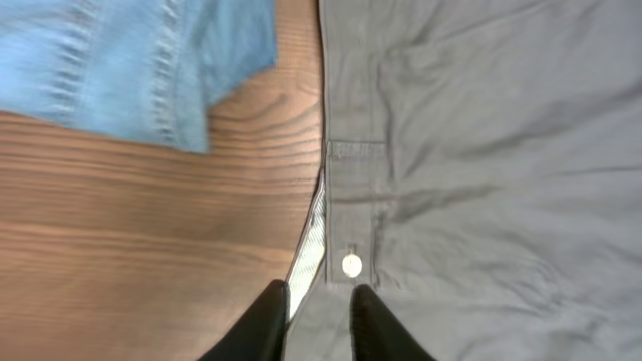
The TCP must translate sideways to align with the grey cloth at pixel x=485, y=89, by 13.6 centimetres to the right.
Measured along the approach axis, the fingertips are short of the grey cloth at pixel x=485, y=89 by 20.6 centimetres.
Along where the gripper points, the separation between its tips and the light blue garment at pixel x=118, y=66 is 14.0 centimetres.
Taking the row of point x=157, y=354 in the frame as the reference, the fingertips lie above it.
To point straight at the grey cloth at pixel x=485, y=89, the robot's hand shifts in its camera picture up.
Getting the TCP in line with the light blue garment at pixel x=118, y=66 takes 12.6 centimetres to the left and 4.8 centimetres up.
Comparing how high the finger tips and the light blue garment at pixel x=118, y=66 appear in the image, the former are lower.
